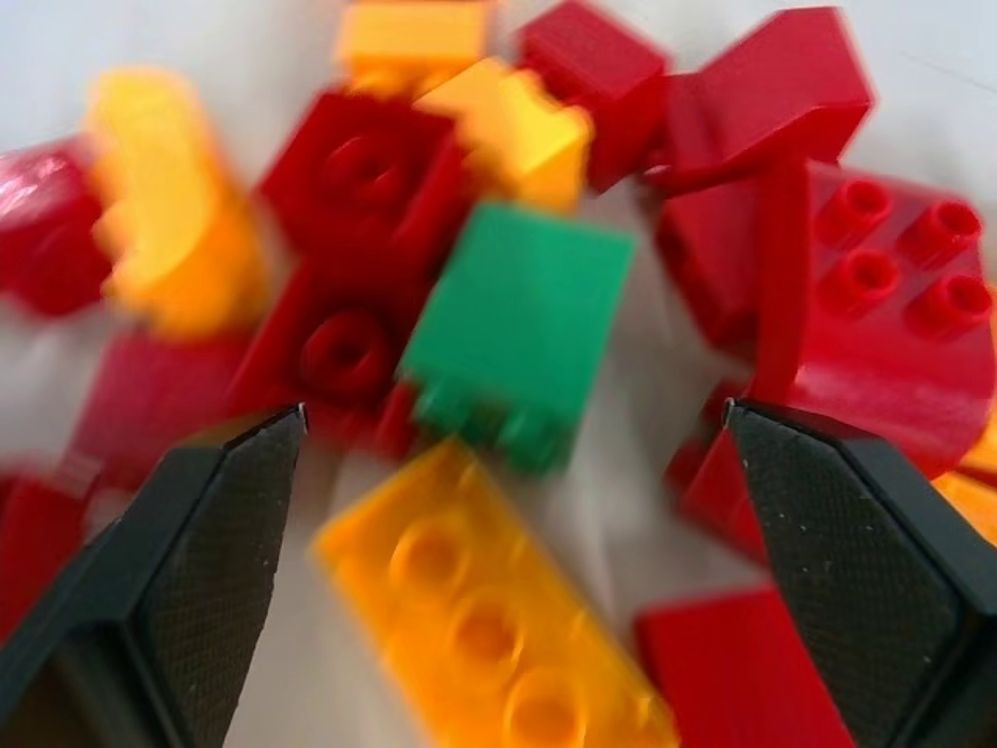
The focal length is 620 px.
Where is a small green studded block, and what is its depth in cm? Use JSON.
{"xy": [503, 354], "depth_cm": 10.3}
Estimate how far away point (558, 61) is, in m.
0.136
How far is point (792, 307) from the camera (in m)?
0.108
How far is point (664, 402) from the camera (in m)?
0.126
